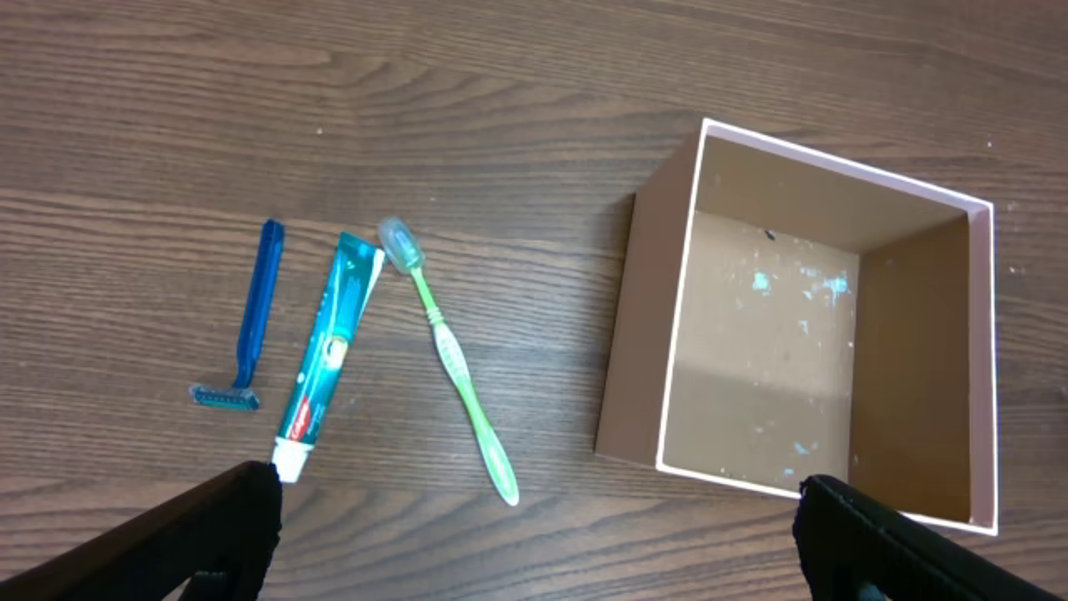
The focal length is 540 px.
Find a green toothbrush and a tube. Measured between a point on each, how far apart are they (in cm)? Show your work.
Green toothbrush: pixel (406, 256), depth ≈ 32.7 cm
Tube: pixel (357, 257), depth ≈ 32.7 cm
Difference across the image ≈ 2.9 cm
Depth difference = 32.7 − 32.7 = 0.0 cm
Total distance = √(difference across the image² + depth difference²) = √(2.9² + 0.0²) = 2.9 cm
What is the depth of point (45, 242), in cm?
31.0
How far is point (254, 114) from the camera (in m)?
0.348
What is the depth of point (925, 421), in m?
0.321
